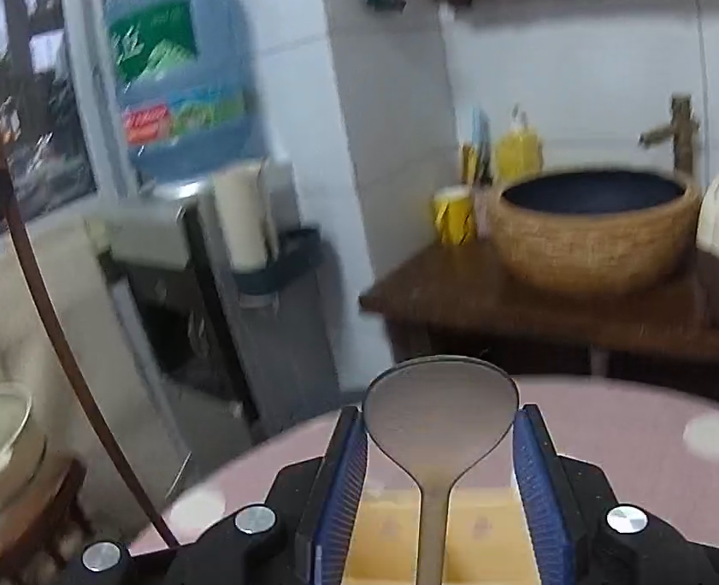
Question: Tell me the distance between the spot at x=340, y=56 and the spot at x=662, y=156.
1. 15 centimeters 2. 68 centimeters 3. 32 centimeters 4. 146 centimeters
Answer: 2

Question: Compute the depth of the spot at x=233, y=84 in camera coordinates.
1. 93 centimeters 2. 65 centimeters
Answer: 1

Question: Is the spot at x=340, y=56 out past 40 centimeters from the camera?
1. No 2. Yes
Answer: 2

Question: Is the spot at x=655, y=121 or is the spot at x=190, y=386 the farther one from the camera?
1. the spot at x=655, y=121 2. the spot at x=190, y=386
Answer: 2

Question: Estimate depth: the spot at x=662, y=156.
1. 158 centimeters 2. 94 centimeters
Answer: 2

